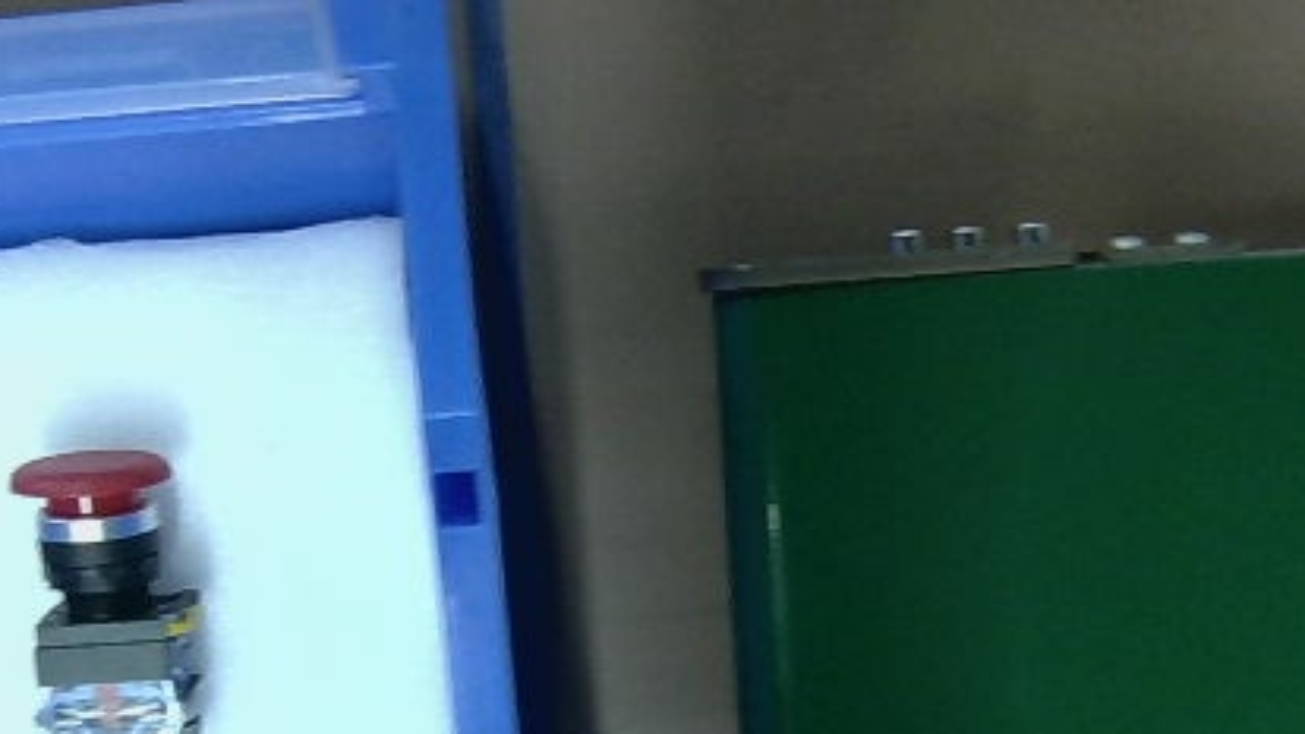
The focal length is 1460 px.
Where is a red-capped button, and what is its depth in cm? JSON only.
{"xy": [89, 483], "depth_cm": 34.1}
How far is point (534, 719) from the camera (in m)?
0.417
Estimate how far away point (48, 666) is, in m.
0.352
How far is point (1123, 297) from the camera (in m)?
0.330
